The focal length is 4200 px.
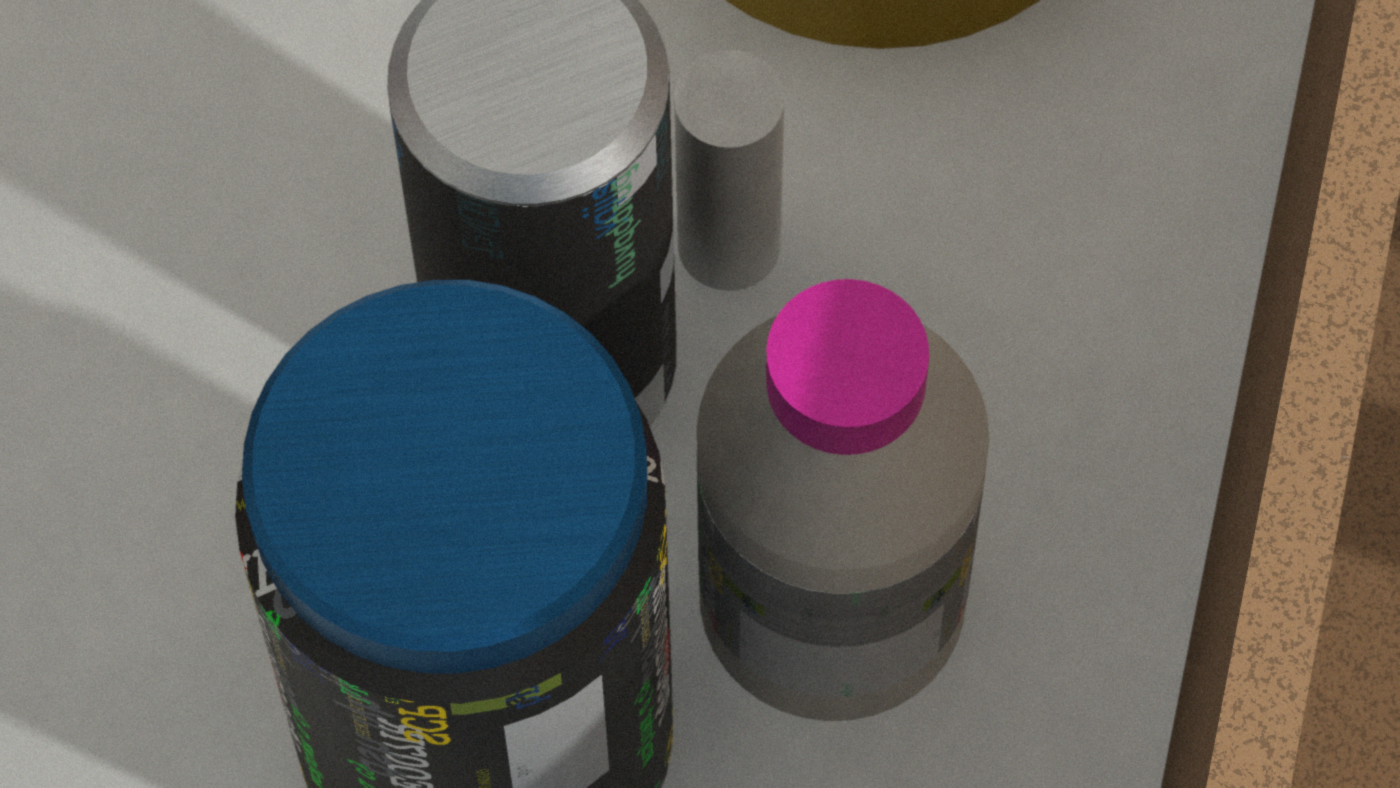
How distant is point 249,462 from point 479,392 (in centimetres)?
4.2

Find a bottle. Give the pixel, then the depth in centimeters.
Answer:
(838,503), 78.7 centimeters

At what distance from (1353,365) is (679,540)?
0.253m

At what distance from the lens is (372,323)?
2.454 ft

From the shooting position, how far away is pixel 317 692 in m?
0.760

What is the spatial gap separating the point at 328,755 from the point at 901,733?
136 mm

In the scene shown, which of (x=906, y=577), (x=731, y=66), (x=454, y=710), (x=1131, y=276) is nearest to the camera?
(x=454, y=710)

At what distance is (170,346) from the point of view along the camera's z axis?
2.982 feet

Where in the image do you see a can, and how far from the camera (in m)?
[545, 164], 0.776 m

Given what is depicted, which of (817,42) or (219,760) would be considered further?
(817,42)

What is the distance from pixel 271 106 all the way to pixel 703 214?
0.365 ft

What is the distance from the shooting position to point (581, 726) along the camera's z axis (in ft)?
2.536

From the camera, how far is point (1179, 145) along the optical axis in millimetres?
928

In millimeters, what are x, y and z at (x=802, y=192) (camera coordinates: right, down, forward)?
(23, -44, 923)

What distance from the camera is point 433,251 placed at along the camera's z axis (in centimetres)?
81.5

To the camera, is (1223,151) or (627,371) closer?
(627,371)

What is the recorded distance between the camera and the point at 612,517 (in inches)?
28.84

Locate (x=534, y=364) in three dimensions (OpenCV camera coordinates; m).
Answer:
(-0.029, -0.005, 0.745)

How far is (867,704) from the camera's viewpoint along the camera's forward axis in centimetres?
86.6
